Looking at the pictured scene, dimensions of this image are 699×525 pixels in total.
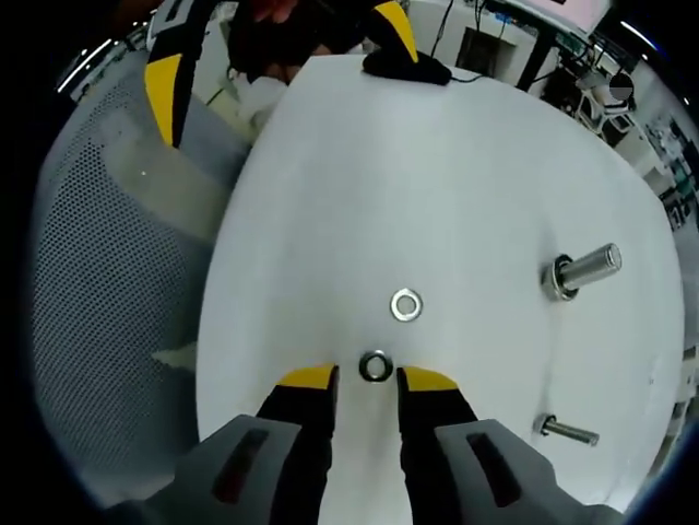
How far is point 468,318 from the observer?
13.1 centimetres

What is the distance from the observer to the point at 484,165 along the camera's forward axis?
16.8 cm

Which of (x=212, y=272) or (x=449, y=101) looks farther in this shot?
(x=449, y=101)

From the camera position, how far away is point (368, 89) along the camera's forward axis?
203mm

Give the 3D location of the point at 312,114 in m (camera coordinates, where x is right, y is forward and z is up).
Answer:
(-0.044, 0.188, 0.149)

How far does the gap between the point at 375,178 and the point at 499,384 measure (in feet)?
0.552

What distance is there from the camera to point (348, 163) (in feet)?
0.547

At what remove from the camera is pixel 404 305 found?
0.134m

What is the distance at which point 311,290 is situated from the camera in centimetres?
13.8

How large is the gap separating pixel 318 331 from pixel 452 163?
164mm

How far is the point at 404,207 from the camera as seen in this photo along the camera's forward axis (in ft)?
0.505

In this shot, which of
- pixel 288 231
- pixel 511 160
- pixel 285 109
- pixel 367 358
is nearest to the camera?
pixel 367 358

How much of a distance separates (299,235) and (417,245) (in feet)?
0.253

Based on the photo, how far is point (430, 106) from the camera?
193mm

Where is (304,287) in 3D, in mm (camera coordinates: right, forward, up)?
(-33, 139, -12)

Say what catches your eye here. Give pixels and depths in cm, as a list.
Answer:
- washer (377, 366): 12.4 cm

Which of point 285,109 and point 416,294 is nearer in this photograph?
point 416,294

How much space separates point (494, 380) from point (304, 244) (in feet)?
0.503
